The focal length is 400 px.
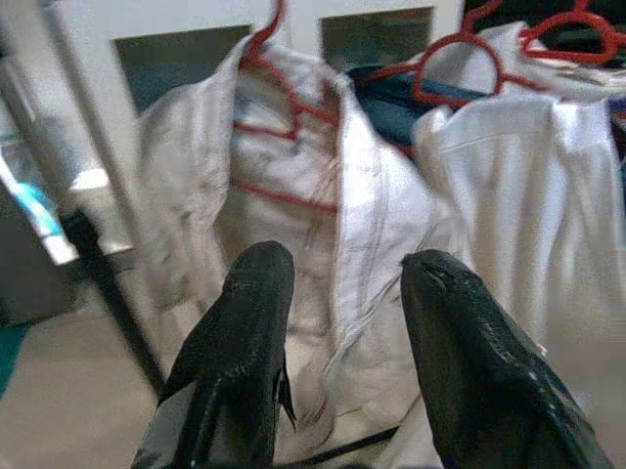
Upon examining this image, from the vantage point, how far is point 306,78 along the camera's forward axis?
29.9 cm

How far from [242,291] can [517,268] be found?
0.29 meters

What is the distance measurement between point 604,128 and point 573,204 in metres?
0.06

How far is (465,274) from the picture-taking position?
3.16 inches

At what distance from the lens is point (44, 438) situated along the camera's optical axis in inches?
33.58

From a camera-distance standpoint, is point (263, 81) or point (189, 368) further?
point (263, 81)

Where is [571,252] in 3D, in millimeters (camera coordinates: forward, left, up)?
(301, -195, -14)

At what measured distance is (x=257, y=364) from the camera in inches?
2.47

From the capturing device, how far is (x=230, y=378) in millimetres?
60

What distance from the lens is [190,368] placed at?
62mm

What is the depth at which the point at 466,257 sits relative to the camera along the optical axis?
12.45 inches

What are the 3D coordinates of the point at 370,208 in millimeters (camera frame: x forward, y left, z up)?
(283, -38, 18)

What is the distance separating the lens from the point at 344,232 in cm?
28.0

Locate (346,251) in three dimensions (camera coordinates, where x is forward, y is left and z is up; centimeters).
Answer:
(28.3, -2.2, -1.3)

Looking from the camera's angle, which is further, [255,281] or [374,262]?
[374,262]

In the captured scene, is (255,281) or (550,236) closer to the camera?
(255,281)

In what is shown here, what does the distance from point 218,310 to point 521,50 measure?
0.45 meters

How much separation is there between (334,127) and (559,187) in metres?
0.17

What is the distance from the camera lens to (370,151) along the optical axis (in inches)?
11.34

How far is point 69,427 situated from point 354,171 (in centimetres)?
93.0

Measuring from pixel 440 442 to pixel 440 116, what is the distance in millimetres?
268
